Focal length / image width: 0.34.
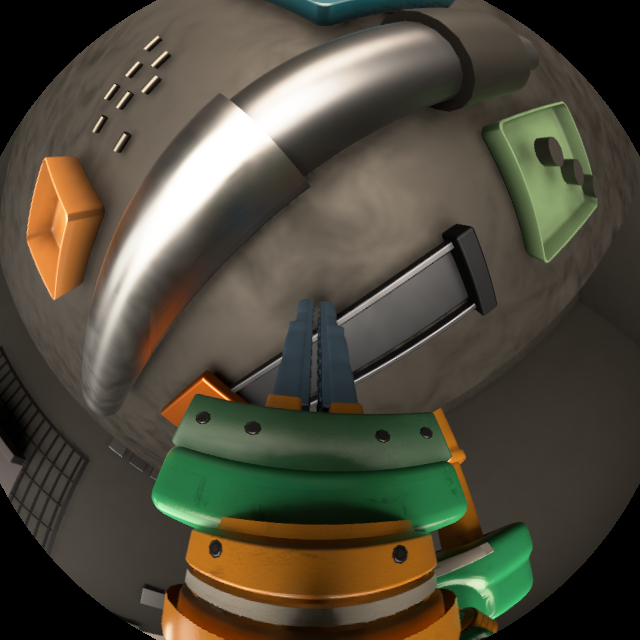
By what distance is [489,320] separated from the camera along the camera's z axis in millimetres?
186

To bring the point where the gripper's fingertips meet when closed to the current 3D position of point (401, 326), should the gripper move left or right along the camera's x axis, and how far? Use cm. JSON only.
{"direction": "right", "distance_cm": 7.4}

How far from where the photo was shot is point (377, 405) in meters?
0.241

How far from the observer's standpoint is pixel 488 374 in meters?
0.224

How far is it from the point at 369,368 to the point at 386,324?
0.046m

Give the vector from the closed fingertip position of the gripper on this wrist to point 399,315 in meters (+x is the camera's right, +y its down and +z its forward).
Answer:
(0.071, 0.004, 0.007)

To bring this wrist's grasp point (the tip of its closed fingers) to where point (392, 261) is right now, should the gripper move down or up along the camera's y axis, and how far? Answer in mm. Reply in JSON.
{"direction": "up", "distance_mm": 39}

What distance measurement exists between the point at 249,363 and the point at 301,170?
181 mm

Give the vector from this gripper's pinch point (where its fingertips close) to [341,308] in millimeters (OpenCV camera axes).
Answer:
(21, -2, 14)

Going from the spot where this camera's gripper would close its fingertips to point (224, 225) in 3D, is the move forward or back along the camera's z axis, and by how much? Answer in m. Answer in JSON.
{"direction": "back", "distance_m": 0.080}

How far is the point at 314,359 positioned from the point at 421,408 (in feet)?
0.551

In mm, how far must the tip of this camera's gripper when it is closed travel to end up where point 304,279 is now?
26

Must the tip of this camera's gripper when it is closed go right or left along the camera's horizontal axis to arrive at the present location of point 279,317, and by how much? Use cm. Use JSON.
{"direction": "left", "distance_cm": 3.2}

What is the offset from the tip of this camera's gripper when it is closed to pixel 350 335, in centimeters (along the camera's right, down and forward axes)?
(2.9, 2.1, 1.7)

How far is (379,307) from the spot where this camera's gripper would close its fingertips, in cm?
5.2

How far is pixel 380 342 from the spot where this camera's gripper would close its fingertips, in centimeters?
6.7

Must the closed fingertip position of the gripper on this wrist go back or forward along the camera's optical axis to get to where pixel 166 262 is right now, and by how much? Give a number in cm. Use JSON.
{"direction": "back", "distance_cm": 8.0}

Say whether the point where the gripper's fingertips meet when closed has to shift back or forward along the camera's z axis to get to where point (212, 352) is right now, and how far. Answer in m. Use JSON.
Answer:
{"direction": "forward", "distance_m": 0.038}

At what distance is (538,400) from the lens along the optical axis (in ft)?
3.201

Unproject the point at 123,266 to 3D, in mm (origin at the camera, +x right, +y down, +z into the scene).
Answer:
(-108, -29, 82)
